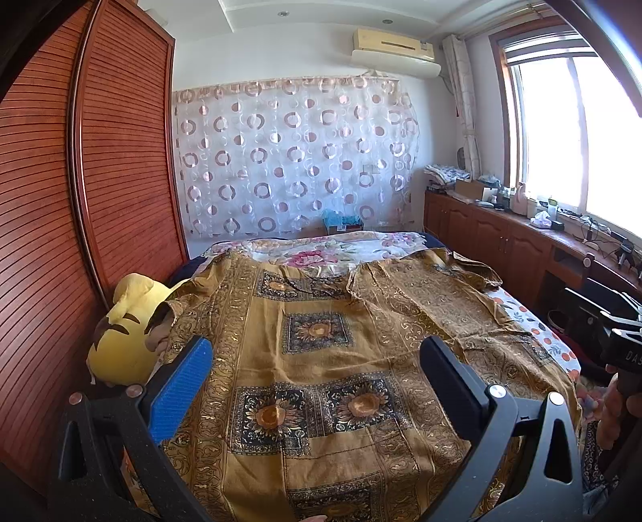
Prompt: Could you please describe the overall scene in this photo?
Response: A bedroom is seen past dark gripper arms, with a large golden-brown patterned cloth spread over a bed with floral bedding. Reddish-brown slatted doors and a yellow plush toy are on the left, while a wooden cabinet runs beneath a bright window on the right. A sheer curtain with a circle pattern hangs at the back, near a wall-mounted air conditioner.

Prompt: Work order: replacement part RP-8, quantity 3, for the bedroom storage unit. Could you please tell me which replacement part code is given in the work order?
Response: The replacement part code is RP-8.

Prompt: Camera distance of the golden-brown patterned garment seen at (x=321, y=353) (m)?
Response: 0.3 m

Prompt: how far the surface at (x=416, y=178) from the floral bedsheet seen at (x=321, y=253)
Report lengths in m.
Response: 1.5 m

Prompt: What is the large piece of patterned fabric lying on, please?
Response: The bed

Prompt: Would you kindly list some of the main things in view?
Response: Patterned cloth, bed, plush toy, curtain, cabinets, air conditioner, window

